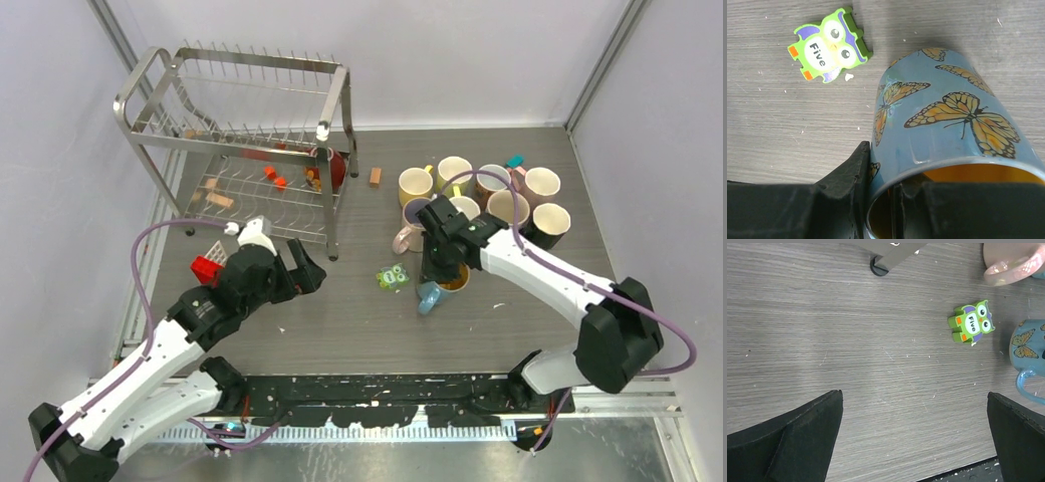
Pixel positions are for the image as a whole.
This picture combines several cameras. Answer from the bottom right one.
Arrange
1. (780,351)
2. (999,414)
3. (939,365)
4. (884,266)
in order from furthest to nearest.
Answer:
(939,365) > (884,266) > (780,351) > (999,414)

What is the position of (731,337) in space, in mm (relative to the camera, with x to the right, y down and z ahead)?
(-144, -23, 250)

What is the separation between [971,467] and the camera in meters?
0.38

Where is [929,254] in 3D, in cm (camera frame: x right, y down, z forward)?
(6.0, -14.6, 32.9)

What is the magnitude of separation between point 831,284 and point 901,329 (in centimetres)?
9.8

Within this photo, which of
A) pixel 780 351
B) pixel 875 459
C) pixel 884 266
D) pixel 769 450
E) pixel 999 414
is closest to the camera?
pixel 769 450

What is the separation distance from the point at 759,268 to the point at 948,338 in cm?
23.8

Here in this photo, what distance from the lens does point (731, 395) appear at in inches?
9.92

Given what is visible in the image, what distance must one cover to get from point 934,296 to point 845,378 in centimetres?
16.3

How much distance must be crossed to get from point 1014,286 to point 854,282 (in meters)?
0.28

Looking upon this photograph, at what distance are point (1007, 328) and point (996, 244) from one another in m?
0.14

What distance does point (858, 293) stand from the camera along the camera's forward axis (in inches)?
11.60

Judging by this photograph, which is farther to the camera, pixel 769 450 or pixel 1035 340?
pixel 1035 340

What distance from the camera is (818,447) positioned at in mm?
117

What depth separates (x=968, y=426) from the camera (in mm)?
368

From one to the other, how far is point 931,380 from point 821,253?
204 millimetres

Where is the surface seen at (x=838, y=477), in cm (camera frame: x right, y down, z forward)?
(-5.4, 13.5, 29.4)

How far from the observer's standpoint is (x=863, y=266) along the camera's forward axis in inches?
11.63

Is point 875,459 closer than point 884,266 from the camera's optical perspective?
No

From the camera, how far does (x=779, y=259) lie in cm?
26.3

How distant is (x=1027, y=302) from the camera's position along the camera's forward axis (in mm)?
411

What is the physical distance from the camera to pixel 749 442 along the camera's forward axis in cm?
7.5
